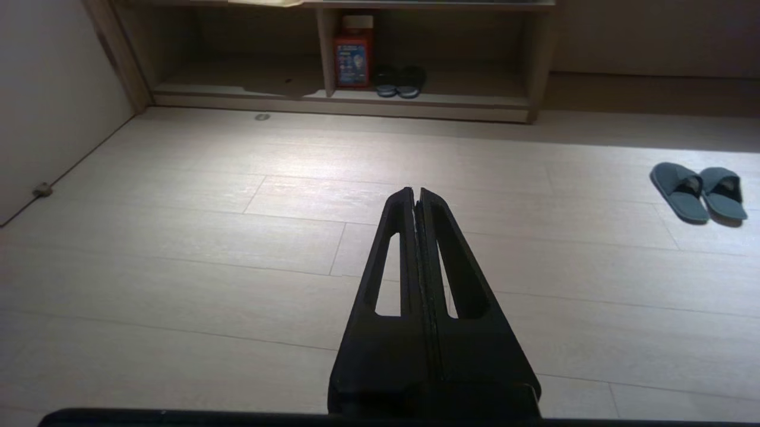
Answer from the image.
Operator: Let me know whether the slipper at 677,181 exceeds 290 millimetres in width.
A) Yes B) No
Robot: B
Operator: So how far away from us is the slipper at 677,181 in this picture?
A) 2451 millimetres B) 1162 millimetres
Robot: B
